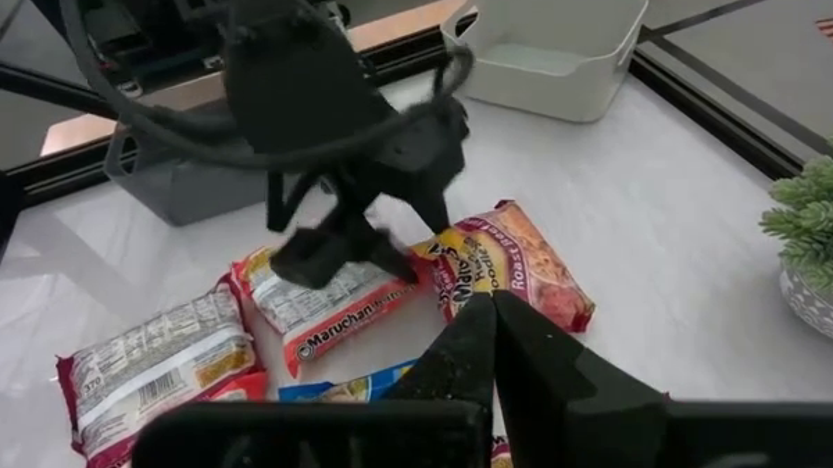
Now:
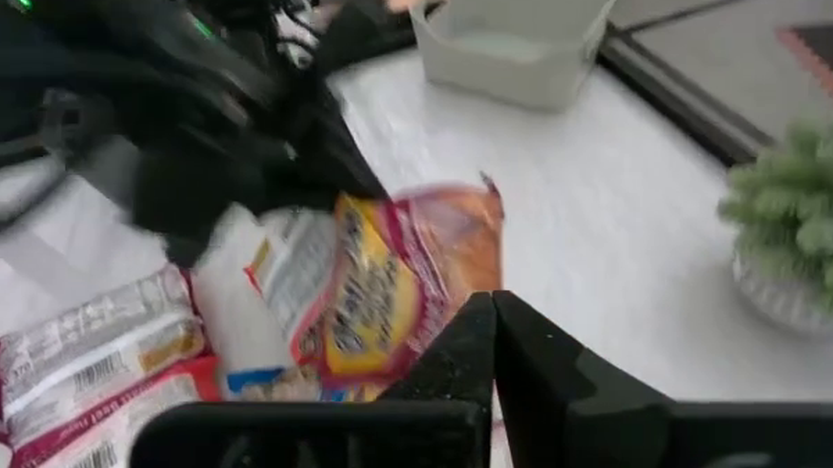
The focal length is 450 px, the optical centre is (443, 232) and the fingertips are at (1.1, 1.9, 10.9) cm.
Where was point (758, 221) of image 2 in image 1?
[806, 232]
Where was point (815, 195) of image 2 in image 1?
out of view
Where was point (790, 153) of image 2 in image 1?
out of view
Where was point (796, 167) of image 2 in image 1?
out of view
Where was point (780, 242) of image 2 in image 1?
[831, 254]
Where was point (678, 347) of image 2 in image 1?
[722, 361]
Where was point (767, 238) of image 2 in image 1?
[816, 250]
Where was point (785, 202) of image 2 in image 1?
out of view
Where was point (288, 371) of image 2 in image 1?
[336, 386]
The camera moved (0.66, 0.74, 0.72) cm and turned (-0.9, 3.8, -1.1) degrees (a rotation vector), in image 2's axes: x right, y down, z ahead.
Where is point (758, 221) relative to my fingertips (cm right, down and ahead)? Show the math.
Same point in image 1: (806, 232)
Lens distortion: small, but there's too little parallax to triangulate reliably
Estimated depth ≈ 27.3 cm
Right of the camera ≈ 19.4 cm
Down from the camera ≈ -0.7 cm
Offset = (right, down, depth) - fingertips = (19.4, -0.7, 27.3) - (1.1, 1.9, 10.9) = (18.3, -2.6, 16.4) cm
Between the fingers? no
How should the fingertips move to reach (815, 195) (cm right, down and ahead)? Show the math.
Same point in image 1: out of view, so can't triangulate
Estimated depth ≈ 25.0 cm
Right of the camera ≈ 21.0 cm
Down from the camera ≈ -2.1 cm
Offset = (right, down, depth) - fingertips = (21.0, -2.1, 25.0) - (1.1, 1.9, 10.9) = (19.9, -4.0, 14.1) cm
Between the fingers? no
